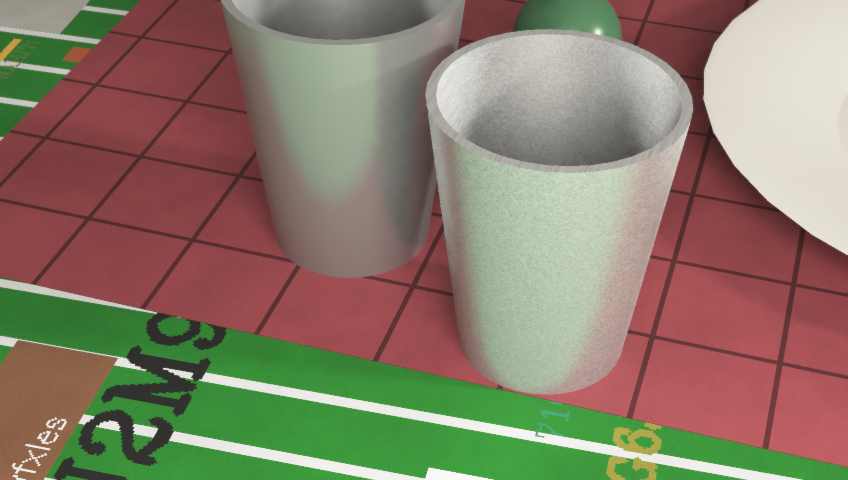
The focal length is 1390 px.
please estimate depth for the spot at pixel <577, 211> The camera is 0.366 m from the spot at pixel <577, 211>.
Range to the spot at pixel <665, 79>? Looks like 0.395 m.
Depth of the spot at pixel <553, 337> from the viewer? Close to 0.401 m.
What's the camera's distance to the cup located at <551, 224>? About 0.369 m.
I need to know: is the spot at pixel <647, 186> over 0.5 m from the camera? no
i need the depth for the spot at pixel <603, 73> I'd estimate 0.413 m.
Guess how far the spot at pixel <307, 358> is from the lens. It's 0.432 m away.
